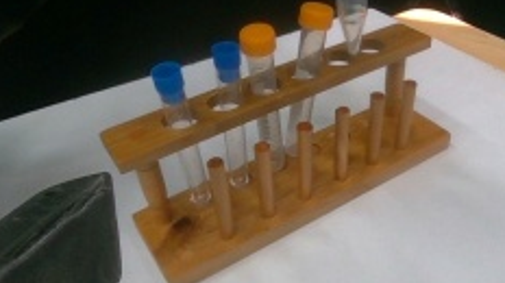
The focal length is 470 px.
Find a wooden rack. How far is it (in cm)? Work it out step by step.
Position in the image: (360, 151)
Endpoints: (137, 212), (413, 103)
Apparent size = sqrt((413 - 137)^2 + (212 - 103)^2) = 297 px
Physical size ≈ 20.6 cm
Distance from the camera = focal length * physical size / apparent size = 470 * 20.6 / 297 = 32.6 cm
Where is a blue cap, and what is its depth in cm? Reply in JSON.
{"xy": [166, 70], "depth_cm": 25.0}
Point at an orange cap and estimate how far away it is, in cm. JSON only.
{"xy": [257, 35], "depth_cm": 27.2}
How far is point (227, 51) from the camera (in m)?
0.266
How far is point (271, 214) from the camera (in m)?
0.311
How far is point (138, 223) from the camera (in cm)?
31.4
